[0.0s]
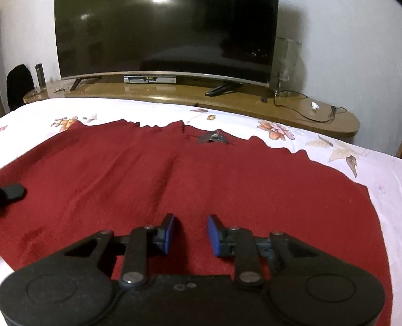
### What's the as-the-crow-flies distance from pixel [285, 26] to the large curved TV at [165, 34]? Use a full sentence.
A straight line from pixel [285, 26] to the large curved TV at [165, 34] would be 57.3 cm long.

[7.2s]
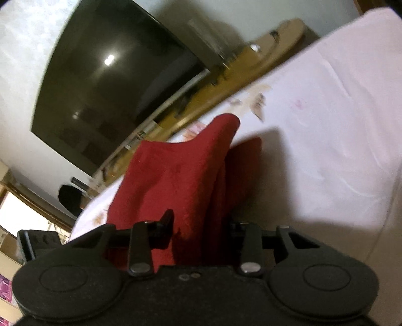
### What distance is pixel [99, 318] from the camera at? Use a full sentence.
From the lens, pixel [99, 318] is about 3.3 cm away.

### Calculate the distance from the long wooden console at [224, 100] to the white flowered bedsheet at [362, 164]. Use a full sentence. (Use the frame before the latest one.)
Taking depth into account, the long wooden console at [224, 100] and the white flowered bedsheet at [362, 164] are 52.0 cm apart.

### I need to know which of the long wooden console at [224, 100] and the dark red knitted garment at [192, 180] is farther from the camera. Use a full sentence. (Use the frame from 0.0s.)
Checking the long wooden console at [224, 100] against the dark red knitted garment at [192, 180], the farther from the camera turns out to be the long wooden console.

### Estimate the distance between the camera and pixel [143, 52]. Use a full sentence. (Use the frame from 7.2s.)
In camera coordinates, pixel [143, 52] has a depth of 66.6 cm.

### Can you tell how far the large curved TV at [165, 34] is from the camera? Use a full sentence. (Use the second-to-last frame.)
From the lens, the large curved TV at [165, 34] is about 69.5 cm away.

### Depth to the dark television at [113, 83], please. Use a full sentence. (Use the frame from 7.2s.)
The distance between the camera and the dark television at [113, 83] comes out to 77.1 cm.

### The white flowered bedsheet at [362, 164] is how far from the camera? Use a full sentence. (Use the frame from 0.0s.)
The distance from the camera to the white flowered bedsheet at [362, 164] is 27.5 cm.

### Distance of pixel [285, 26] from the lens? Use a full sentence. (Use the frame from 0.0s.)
Pixel [285, 26] sits 73.9 cm from the camera.

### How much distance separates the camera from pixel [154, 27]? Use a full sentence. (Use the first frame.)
As far as I can tell, pixel [154, 27] is 68.6 cm from the camera.

